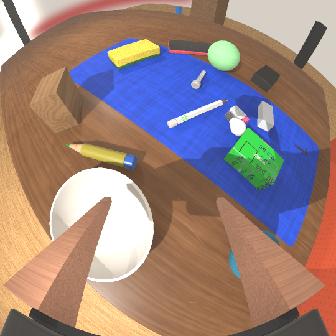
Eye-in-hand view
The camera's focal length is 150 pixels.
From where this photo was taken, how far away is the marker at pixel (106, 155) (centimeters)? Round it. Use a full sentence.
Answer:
The estimated depth of the marker at pixel (106, 155) from the camera is 17 centimetres.
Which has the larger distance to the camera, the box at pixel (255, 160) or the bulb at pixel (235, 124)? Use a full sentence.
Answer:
Comparing the box at pixel (255, 160) with the bulb at pixel (235, 124), the object at greater depth is the bulb.
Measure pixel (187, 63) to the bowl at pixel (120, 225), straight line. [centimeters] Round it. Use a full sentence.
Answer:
Between pixel (187, 63) and the bowl at pixel (120, 225), the distance is 32 centimetres.
